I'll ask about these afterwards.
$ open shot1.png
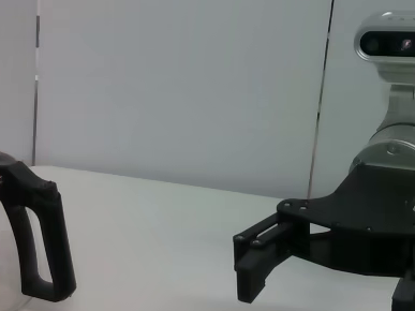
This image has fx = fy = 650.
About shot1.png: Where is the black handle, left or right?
left

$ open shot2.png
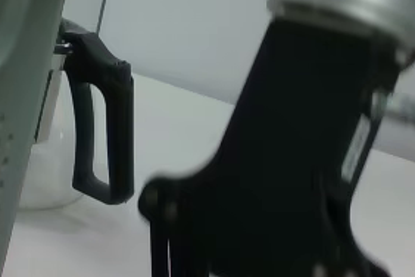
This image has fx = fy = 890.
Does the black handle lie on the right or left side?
left

